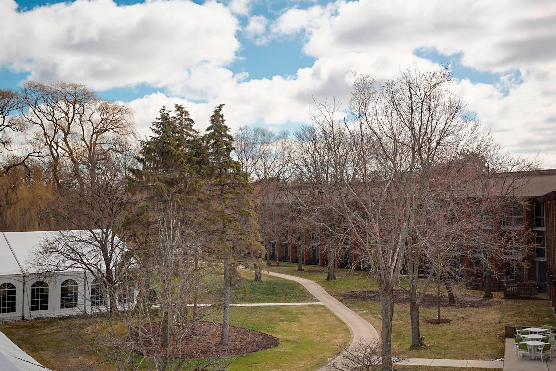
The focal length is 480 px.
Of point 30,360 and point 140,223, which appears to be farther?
point 140,223

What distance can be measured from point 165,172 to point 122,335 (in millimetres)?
6955

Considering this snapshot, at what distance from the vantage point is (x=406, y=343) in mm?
22329

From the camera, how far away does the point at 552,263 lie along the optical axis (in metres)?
29.8

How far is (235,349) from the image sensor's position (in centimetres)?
2204

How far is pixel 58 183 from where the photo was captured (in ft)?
117

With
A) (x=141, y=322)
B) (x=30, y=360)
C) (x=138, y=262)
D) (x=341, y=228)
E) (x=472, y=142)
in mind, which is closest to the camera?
(x=141, y=322)

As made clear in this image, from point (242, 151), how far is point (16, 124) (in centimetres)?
2513

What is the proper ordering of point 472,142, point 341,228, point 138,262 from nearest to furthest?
1. point 138,262
2. point 472,142
3. point 341,228

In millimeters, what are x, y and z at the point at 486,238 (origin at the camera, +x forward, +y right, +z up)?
(28745, 12205, -3118)

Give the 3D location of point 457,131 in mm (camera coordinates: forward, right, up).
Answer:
(22259, 8202, 2490)

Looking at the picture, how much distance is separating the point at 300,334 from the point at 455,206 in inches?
401

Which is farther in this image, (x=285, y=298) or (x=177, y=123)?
(x=285, y=298)

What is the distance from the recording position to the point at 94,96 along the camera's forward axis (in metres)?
40.5

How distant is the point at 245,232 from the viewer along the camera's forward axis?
73.6 feet

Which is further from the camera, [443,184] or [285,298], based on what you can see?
[285,298]

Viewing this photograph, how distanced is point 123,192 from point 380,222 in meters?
14.0

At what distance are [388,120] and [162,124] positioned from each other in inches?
376

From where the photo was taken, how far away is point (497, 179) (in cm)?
3389

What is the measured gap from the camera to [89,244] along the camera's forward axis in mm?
21872

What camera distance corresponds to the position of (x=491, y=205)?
30600 millimetres

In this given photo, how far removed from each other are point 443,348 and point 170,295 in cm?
1486

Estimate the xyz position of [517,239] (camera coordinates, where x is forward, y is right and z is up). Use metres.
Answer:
(33.71, 16.41, -3.72)
